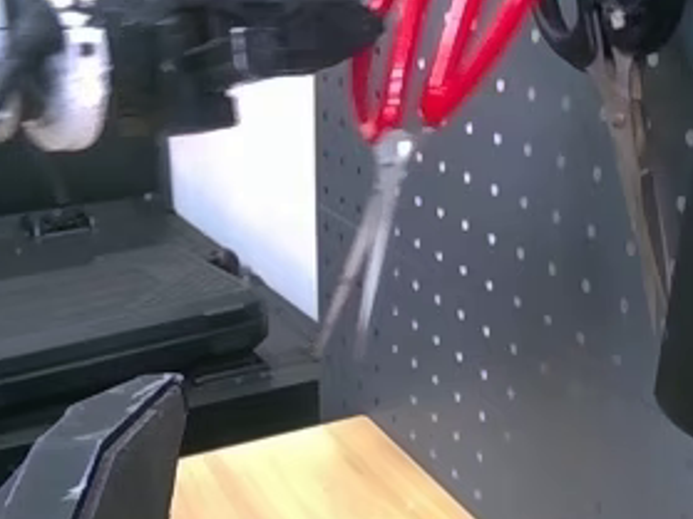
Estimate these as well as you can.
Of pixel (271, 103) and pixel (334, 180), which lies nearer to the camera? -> pixel (334, 180)
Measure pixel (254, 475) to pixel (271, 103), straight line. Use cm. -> 57.3 centimeters
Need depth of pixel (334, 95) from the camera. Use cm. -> 62.4 centimeters
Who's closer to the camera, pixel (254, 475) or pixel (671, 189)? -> pixel (671, 189)
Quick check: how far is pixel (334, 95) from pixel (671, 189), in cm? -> 30.2 centimeters
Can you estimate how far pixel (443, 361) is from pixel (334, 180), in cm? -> 16.1 centimeters
